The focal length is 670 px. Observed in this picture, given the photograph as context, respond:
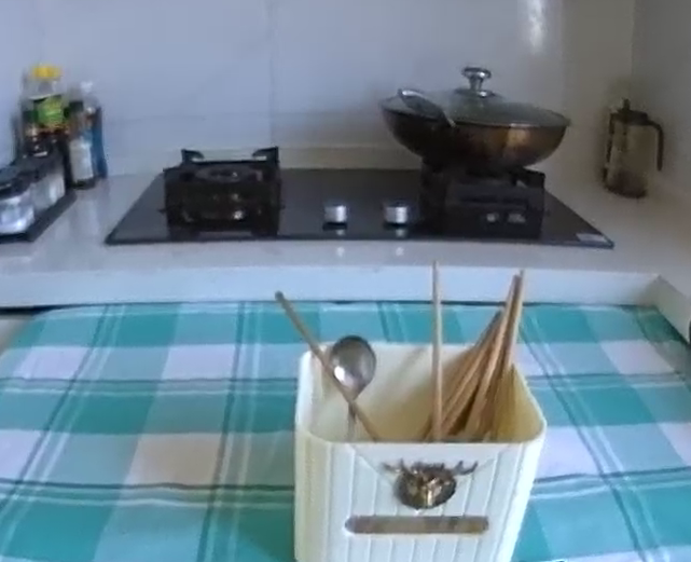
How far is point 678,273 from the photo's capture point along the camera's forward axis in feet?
2.895

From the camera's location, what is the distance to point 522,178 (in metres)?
1.093

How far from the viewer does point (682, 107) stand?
1.147 metres

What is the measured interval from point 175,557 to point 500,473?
24.4cm

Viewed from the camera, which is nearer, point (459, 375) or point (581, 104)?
point (459, 375)

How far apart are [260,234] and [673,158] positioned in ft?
2.747

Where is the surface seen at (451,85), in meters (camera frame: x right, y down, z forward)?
(0.227, -0.408, 1.344)

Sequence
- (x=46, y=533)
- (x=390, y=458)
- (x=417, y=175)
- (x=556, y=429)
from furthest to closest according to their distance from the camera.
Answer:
(x=417, y=175) > (x=556, y=429) > (x=46, y=533) > (x=390, y=458)

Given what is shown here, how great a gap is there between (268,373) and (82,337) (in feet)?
0.810

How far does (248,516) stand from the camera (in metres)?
0.499

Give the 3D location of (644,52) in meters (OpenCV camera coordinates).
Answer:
(0.650, -0.501, 1.274)

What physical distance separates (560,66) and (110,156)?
974mm

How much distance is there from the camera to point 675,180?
1.192 metres

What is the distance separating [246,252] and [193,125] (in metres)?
0.556

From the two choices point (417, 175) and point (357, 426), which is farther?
point (417, 175)

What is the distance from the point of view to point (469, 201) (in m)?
1.069

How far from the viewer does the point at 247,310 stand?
0.834 meters

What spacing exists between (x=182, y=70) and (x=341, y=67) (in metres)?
0.320

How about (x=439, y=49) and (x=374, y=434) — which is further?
(x=439, y=49)

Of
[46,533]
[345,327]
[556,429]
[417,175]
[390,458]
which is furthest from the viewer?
[417,175]

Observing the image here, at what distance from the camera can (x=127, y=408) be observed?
630 mm

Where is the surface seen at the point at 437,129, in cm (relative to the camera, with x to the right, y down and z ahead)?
(14.2, -22.9, 99.0)

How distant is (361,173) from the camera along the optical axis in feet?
4.297
